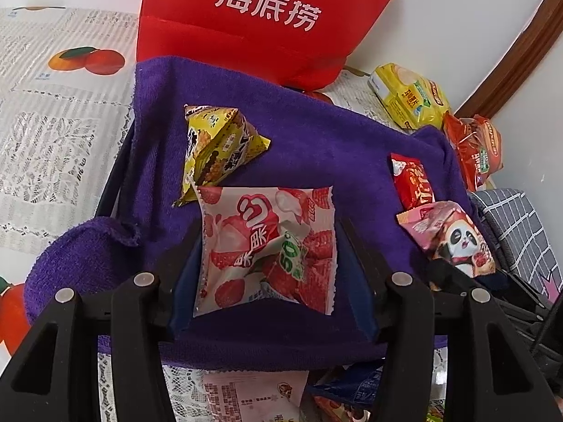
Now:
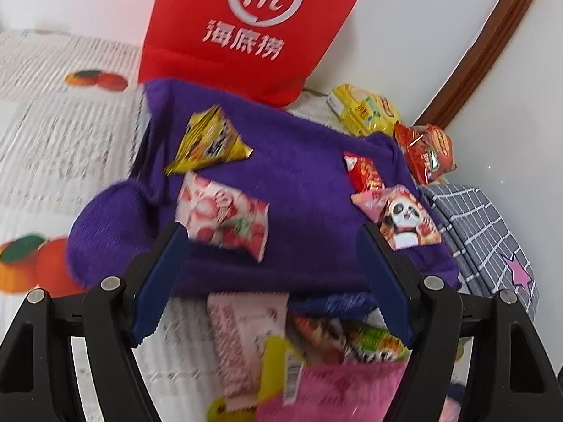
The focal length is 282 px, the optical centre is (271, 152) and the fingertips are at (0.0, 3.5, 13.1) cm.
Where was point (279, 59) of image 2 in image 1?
[315, 30]
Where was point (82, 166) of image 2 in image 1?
[52, 182]
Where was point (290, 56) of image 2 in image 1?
[329, 26]
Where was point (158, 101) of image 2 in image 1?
[151, 90]
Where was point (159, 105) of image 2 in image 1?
[152, 94]
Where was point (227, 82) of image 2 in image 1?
[247, 60]
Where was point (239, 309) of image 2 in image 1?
[244, 389]
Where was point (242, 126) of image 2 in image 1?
[263, 118]
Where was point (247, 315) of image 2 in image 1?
[253, 397]
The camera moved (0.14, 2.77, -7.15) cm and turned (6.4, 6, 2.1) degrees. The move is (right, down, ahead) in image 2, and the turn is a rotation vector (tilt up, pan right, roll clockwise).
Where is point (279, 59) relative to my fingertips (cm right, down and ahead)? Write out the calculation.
Match in image 1: (315, 30)
Lens distortion: small
With the camera's turn undone = (315, 30) rotated by (-6.4, -6, -2.1) degrees = (280, 66)
Shift in y = 66 − 59 = 7 px, too small to triangulate
Estimated depth ≈ 33.9 cm
Right of the camera ≈ 1.1 cm
Down from the camera ≈ -11.7 cm
Offset = (right, down, depth) − fingertips = (1.1, -11.7, 33.9) − (0.0, 3.5, 13.1) = (1.1, -15.2, 20.8) cm
Is that point where the fingertips would close? no
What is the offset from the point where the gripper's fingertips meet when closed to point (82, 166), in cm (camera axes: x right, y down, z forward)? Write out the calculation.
Match in image 1: (52, 182)
Lens distortion: too large to triangulate
Estimated depth ≈ 19.4 cm
Right of the camera ≈ -15.5 cm
Down from the camera ≈ 1.1 cm
Offset = (right, down, depth) − fingertips = (-15.5, 1.1, 19.4) − (0.0, 3.5, 13.1) = (-15.5, -2.4, 6.3) cm
Is that point where the fingertips would close? no
